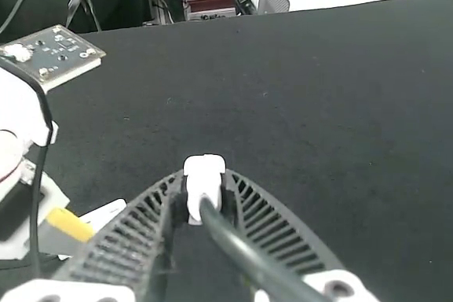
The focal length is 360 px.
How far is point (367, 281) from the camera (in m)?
0.243
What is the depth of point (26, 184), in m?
0.175
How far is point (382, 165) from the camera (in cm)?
30.2
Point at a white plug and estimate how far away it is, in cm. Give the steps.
Position in the image: (203, 189)
Edge pixels: (185, 189), (221, 189)
Apparent size = 221 - 185 = 36 px
Real size ≈ 1.2 cm
Distance = focal length × real size / apparent size = 360 × 1.2 / 36 = 12.0 cm
